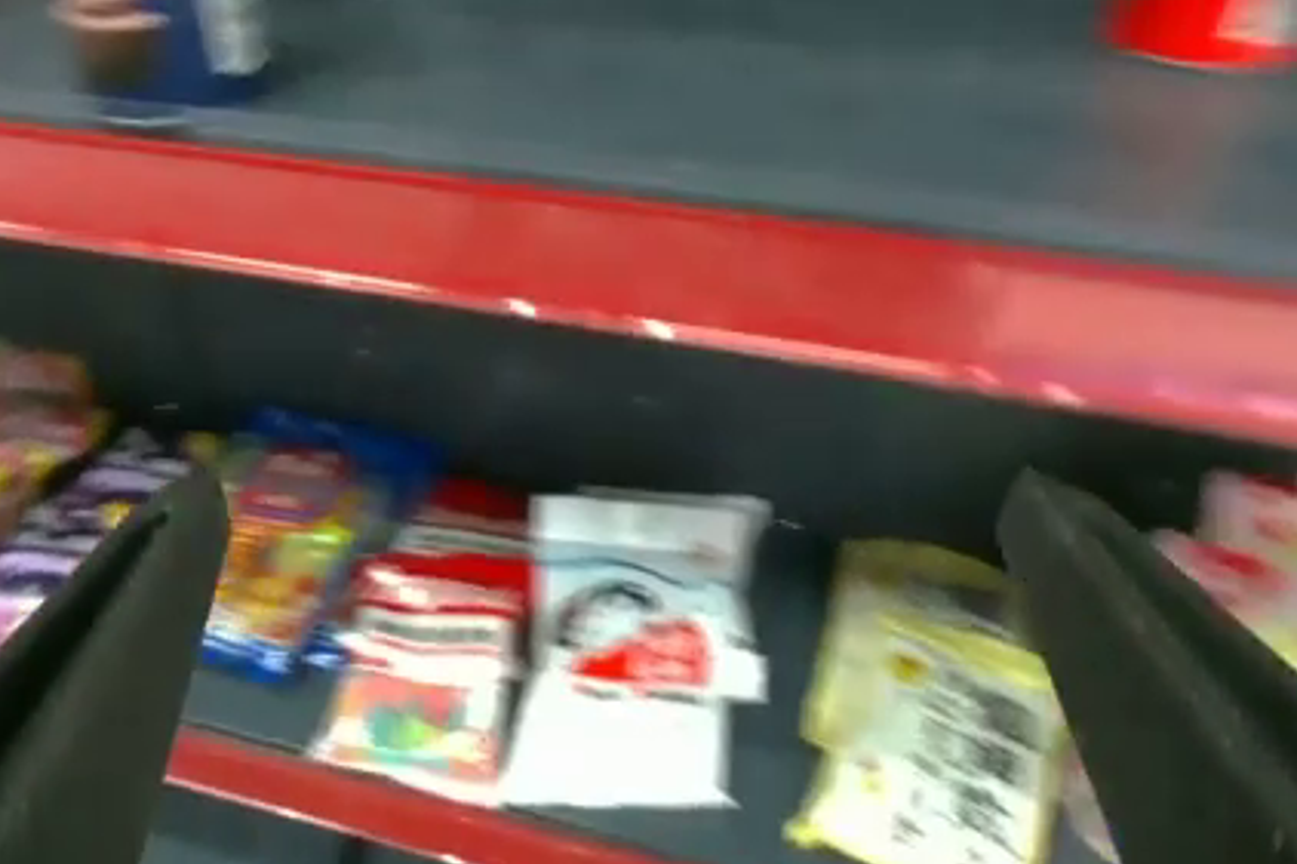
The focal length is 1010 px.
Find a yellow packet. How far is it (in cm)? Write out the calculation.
Location: (935, 791)
Edges: (841, 738), (1056, 802)
Size in pixels = sqrt((1056 - 841)**2 + (802 - 738)**2) = 224 px
Actual size ~ 13.0 cm
Distance = focal length * actual size / size in pixels = 1010 * 13.0 / 224 = 58.6 cm
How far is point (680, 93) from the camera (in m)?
0.372
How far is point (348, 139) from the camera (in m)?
0.342
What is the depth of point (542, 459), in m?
0.822
